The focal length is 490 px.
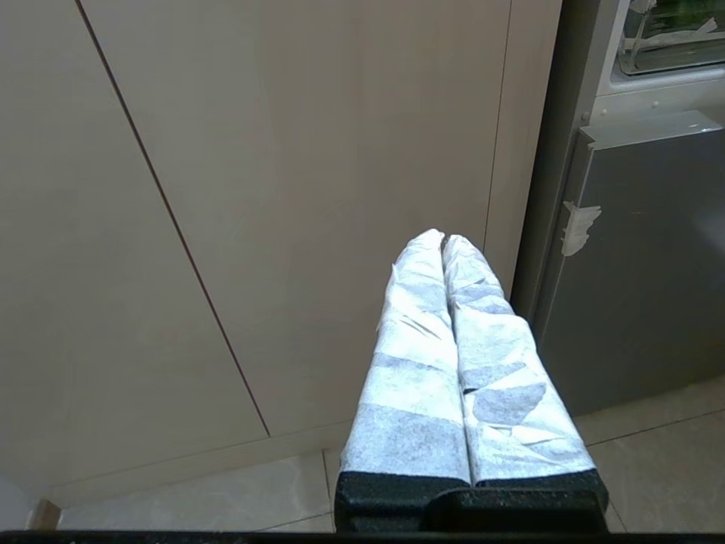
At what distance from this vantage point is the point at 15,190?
0.592 metres

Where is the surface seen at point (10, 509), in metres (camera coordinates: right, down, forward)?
(-0.699, 0.474, 1.023)

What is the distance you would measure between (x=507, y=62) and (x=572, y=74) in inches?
4.30

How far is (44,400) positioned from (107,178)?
0.477m

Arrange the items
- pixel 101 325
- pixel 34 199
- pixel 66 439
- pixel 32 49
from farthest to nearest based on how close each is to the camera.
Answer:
pixel 66 439, pixel 101 325, pixel 34 199, pixel 32 49

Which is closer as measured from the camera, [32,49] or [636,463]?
[32,49]

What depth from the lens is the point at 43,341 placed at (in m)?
0.768

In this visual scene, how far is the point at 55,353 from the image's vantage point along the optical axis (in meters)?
0.792

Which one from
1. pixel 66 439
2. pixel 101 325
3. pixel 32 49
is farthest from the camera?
pixel 66 439

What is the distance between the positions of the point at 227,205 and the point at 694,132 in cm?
63.2

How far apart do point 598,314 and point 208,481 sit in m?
0.952

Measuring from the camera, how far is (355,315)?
2.872 ft

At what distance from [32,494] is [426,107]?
1129 millimetres

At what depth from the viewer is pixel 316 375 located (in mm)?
983

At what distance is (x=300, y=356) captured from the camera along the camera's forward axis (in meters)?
0.928

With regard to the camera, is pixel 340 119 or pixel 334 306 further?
pixel 334 306

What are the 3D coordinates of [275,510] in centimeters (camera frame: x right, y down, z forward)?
(-19.7, 54.1, 112.6)

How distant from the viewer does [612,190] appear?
0.674 metres

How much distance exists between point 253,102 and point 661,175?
56.1cm

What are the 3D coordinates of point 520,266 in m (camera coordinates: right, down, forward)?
(0.293, -0.011, 0.895)

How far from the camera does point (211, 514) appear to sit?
113.4cm

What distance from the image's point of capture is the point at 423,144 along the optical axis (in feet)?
2.168

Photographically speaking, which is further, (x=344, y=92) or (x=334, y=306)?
(x=334, y=306)
